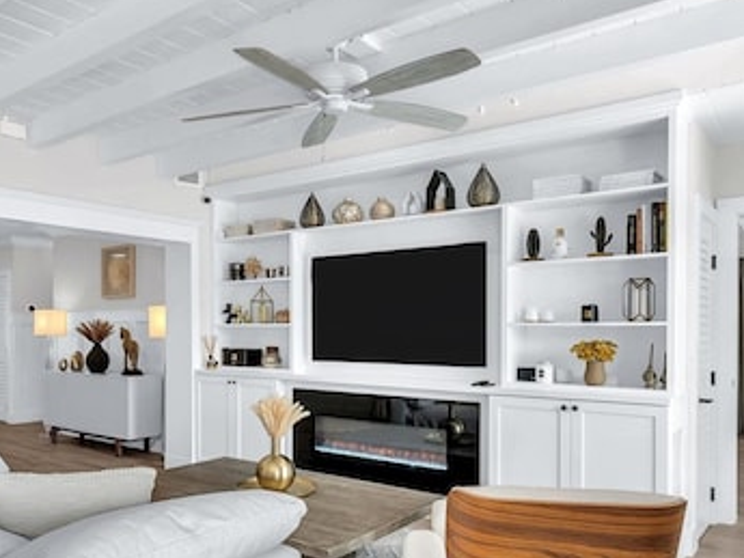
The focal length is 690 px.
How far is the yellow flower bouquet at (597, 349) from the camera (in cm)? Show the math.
Edge pixels: (570, 350), (618, 350)
Real size: about 27.8 cm
Size in pixels = 618 - 570 = 48 px
Depth = focal length * real size / size in pixels = 690 * 27.8 / 48 = 399.6 cm
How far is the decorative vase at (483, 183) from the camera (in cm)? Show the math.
Edge pixels: (483, 163), (483, 207)
Real size: about 27.9 cm
Size in pixels = 207 - 163 = 44 px
Depth = focal length * real size / size in pixels = 690 * 27.9 / 44 = 437.5 cm
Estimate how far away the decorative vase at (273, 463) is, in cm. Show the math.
Edge pixels: (276, 436), (276, 491)
Real size: about 24.5 cm
Size in pixels = 491 - 436 = 55 px
Depth = focal length * real size / size in pixels = 690 * 24.5 / 55 = 307.4 cm
